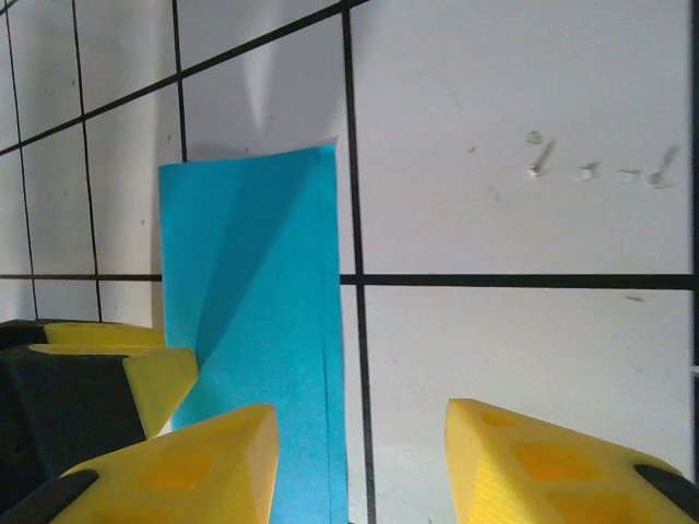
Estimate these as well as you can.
Estimate how far from the lens the spot at pixel (304, 499) is.
7.2 inches
What distance is the spot at pixel (670, 159) from the camera at?
4.2 inches
Judging from the image, how far is the spot at pixel (670, 159) from the spot at pixel (394, 190)?
3.1 inches
Estimate the distance from the camera to the spot at pixel (58, 293).
12.1 inches
